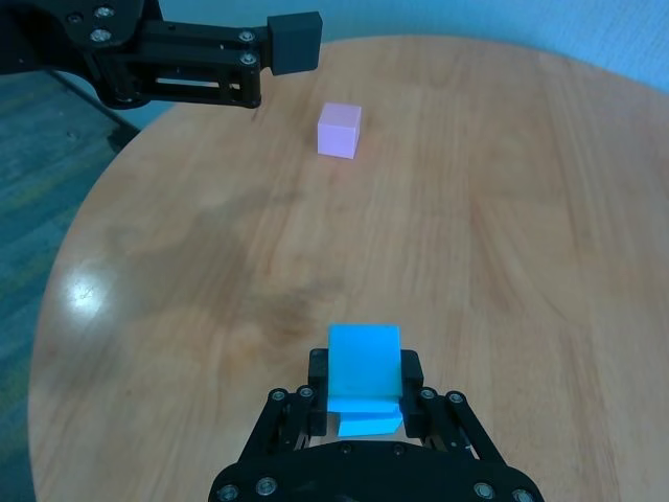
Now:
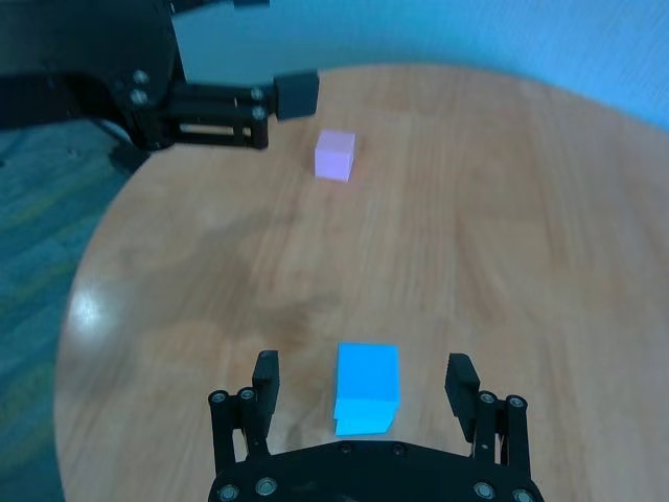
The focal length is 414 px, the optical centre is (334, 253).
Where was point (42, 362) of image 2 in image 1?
hidden
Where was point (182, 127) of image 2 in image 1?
[159, 80]
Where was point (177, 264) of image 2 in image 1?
[166, 246]
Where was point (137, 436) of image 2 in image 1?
[118, 435]
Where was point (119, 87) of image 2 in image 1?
[76, 23]
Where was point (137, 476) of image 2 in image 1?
[117, 479]
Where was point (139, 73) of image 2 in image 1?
[103, 10]
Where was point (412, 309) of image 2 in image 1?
[422, 297]
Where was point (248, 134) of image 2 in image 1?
[236, 88]
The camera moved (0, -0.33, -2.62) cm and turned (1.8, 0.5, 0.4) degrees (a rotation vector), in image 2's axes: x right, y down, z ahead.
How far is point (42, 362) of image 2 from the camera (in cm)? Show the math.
Same point in image 1: hidden, so can't triangulate
Estimated depth ≈ 109.9 cm
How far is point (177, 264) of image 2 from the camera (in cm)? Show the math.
Same point in image 1: (166, 246)
Lens distortion: small
Corrected for the turn = (166, 246) rotated by (-1.8, -0.5, -0.4) degrees = (162, 260)
Disparity in x = 162 - 177 = -15 px
Pixels from centre = 162 - 334 = -172 px
Depth = (focal length * move right - pixels from centre * move ahead) / disparity = (414 * 0 - (-172) * (-2.62)) / (-15) = (0 - 450.64) / (-15) = -450.64 / (-15) = 30.0 cm
